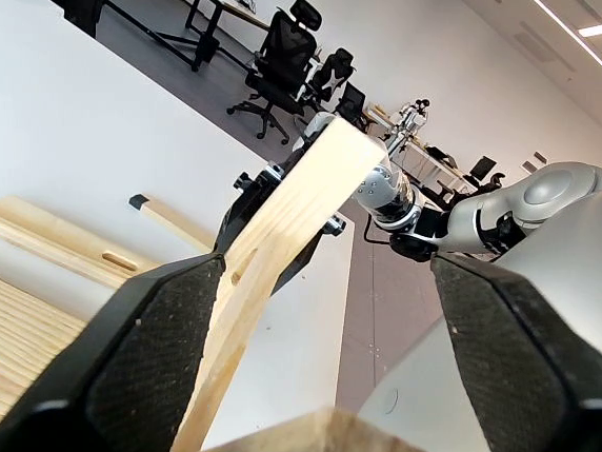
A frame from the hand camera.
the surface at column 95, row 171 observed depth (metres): 0.396
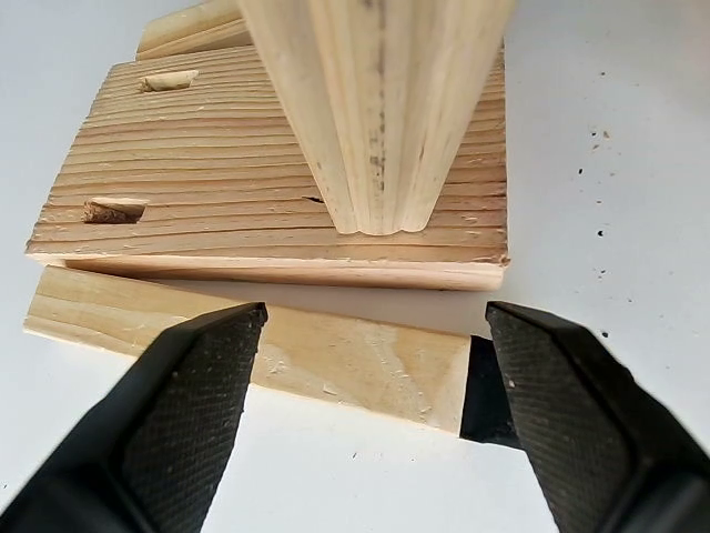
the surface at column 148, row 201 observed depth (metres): 0.156
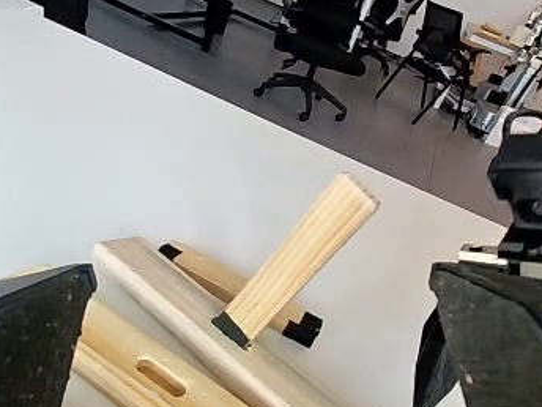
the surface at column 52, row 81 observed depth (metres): 0.539
